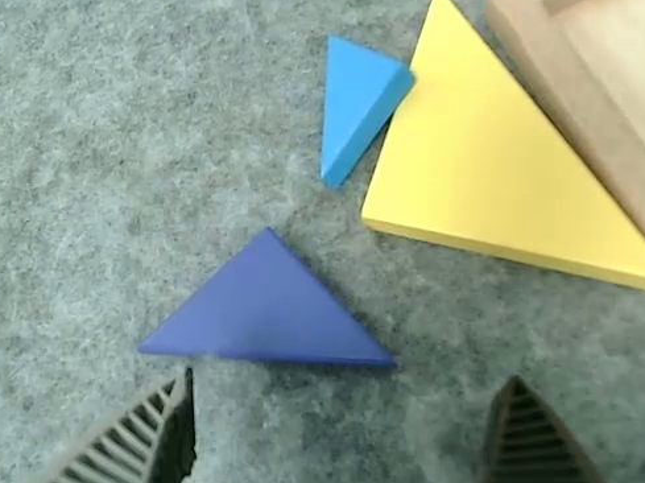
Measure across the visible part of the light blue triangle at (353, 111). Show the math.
True size ≈ 1.8 cm
Edge pixels: (323, 110), (392, 114)
Size in the image = sqrt((392 - 323)^2 + (114 - 110)^2) = 69 px
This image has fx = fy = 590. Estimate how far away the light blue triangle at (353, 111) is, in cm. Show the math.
Distance = focal length * true size / size in the image = 590 * 1.8 / 69 = 15.4 cm
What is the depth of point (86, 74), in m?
0.203
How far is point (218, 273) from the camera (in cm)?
15.5
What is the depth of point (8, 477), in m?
0.172
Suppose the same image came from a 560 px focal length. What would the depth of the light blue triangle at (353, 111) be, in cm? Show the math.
Distance = focal length * true size / size in the image = 560 * 1.8 / 69 = 14.6 cm
